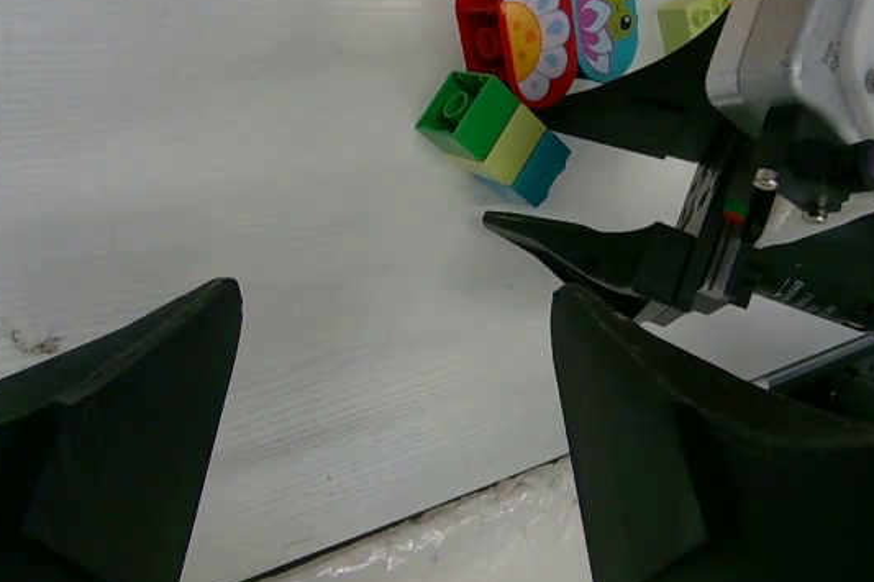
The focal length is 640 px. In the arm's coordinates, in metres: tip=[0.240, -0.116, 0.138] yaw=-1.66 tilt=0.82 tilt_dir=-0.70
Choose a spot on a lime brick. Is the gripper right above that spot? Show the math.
Lime brick: pixel (525, 130)
Going straight down, the gripper lands at: (236, 199)
Error right in the image: about 0.117 m
Error up in the image: about 0.025 m
Image right, in the arm's axes = (cos(yaw), sin(yaw)) = (cos(-1.66), sin(-1.66)) = (-0.089, -0.996)
Image up, in the arm's axes = (-sin(yaw), cos(yaw)) = (0.996, -0.089)
Move = error right * image right + error up * image up = 0.117 * (-0.089, -0.996) + 0.025 * (0.996, -0.089) = (0.014, -0.119) m
New position = tip + move = (0.240, -0.116) + (0.014, -0.119) = (0.254, -0.235) m
Distance to move = sqrt(0.014^2 + (-0.119)^2) = 0.120 m
Lined up (within 0.02 m)? 0.120 >= 0.02, so no
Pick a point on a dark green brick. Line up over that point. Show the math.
Dark green brick: pixel (466, 117)
Going straight down, the gripper lands at: (236, 199)
Error right in the image: about 0.087 m
Error up in the image: about 0.032 m
Image right, in the arm's axes = (cos(yaw), sin(yaw)) = (cos(-1.66), sin(-1.66)) = (-0.089, -0.996)
Image up, in the arm's axes = (-sin(yaw), cos(yaw)) = (0.996, -0.089)
Move = error right * image right + error up * image up = 0.087 * (-0.089, -0.996) + 0.032 * (0.996, -0.089) = (0.024, -0.089) m
New position = tip + move = (0.240, -0.116) + (0.024, -0.089) = (0.264, -0.205) m
Distance to move = sqrt(0.024^2 + (-0.089)^2) = 0.092 m
Lined up before moving (within 0.02 m)? 0.092 >= 0.02, so no
